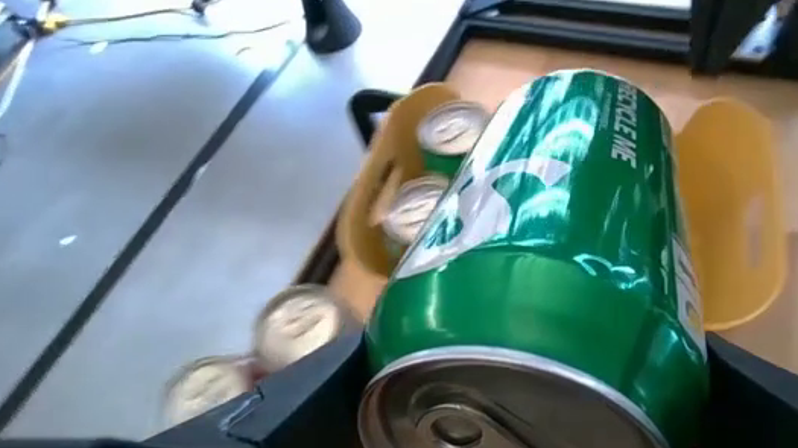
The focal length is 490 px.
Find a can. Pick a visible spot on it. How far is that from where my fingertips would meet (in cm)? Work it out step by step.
Where the fingertips would meet: pixel (510, 355), depth ≈ 11.0 cm
Can: pixel (560, 251), depth ≈ 8.4 cm
Ahead = object depth − fingertip depth = 8.4 − 11.0 = -2.6 cm
Right of the fingertips ≈ 0.6 cm
Down from the fingertips ≈ -2.2 cm
Straight-line distance = √(ahead² + right² + down²) = √((-2.6)² + 0.6² + (-2.2)²) = 3.5 cm
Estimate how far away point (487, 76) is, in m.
0.587
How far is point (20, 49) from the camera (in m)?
2.433
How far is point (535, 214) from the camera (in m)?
0.091
